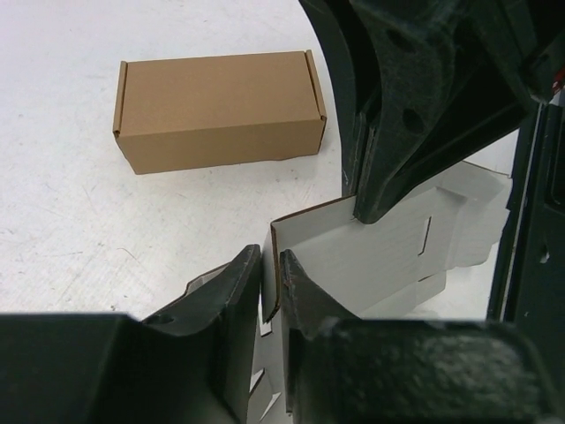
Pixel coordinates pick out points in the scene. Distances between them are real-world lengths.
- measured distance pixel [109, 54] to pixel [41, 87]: 8.4 cm
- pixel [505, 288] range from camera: 28.8 cm
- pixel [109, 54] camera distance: 40.4 cm
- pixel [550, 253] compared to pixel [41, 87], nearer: pixel [550, 253]
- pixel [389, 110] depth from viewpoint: 10.3 cm
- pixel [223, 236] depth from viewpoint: 30.0 cm
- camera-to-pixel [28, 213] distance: 30.4 cm
